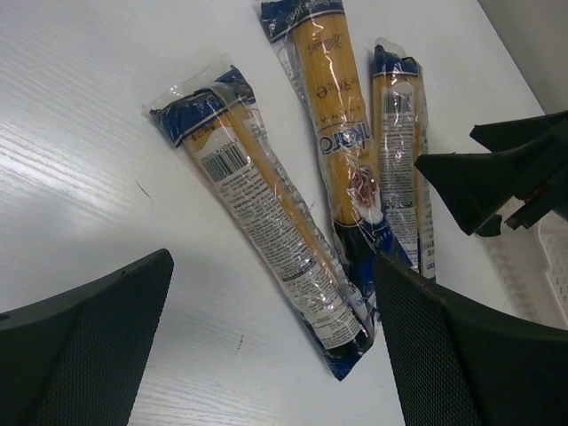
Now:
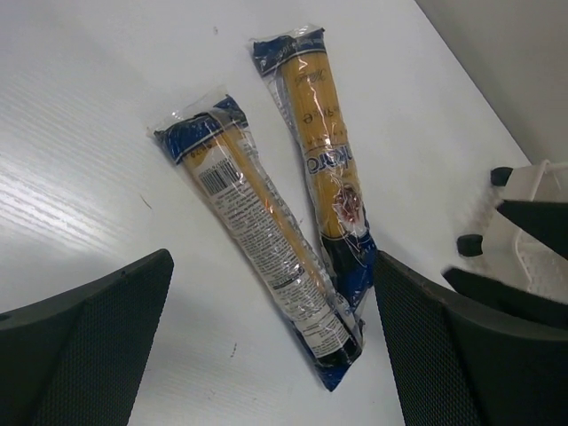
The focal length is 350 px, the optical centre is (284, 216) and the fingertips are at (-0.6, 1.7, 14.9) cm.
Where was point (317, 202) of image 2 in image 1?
[330, 186]
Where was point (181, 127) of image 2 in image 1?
[180, 106]
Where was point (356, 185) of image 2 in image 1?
[373, 167]
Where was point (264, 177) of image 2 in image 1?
[274, 161]
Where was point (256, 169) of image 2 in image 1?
[265, 153]
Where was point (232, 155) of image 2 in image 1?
[237, 138]
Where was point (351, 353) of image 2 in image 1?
[362, 345]
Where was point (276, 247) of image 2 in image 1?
[286, 238]
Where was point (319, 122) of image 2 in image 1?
[334, 96]
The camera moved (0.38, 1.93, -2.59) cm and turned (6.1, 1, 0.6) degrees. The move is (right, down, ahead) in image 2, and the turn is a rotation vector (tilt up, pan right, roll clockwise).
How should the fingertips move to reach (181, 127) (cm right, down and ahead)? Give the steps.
In image 1: (180, 106)
Lens distortion: small
With the camera's turn undone = (180, 106) rotated by (-6.1, -1, -0.6) degrees = (175, 146)
Disparity in y = 146 - 127 = 19 px
Pixels from centre = 146 - 216 = -70 px
Depth = (focal length * move down - pixels from centre * move ahead) / disparity = (350 * 1.93 - (-70) * (-2.59)) / 19 = (675.5 - 181.3) / 19 = 494.2 / 19 = 26.0 cm
Right of the camera = (x - centre x) * depth / focal length = (181 - 284) * 26.0 / 350 = -7.7 cm
Down from the camera = (y - centre y) * depth / focal length = (127 - 216) * 26.0 / 350 = -6.6 cm
Offset = (right, down, depth) - fingertips = (-7.7, -6.6, 26.0) - (-0.6, 1.7, 14.9) = (-7.1, -8.3, 11.1) cm
Would the fingertips close on that exact spot? no
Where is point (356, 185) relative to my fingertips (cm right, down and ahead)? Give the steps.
In image 1: (373, 167)
Lens distortion: small
With the camera's turn undone = (373, 167) rotated by (-6.1, -1, -0.6) degrees = (365, 204)
Disparity in y = 204 - 185 = 19 px
Pixels from centre = 204 - 216 = -12 px
Depth = (focal length * move down - pixels from centre * move ahead) / disparity = (350 * 1.93 - (-12) * (-2.59)) / 19 = (675.5 - 31.08) / 19 = 644.42 / 19 = 33.9 cm
Right of the camera = (x - centre x) * depth / focal length = (356 - 284) * 33.9 / 350 = 7.0 cm
Down from the camera = (y - centre y) * depth / focal length = (185 - 216) * 33.9 / 350 = -3.0 cm
Offset = (right, down, depth) - fingertips = (7.0, -3.0, 33.9) - (-0.6, 1.7, 14.9) = (7.6, -4.7, 19.0) cm
Would the fingertips close on that exact spot? no
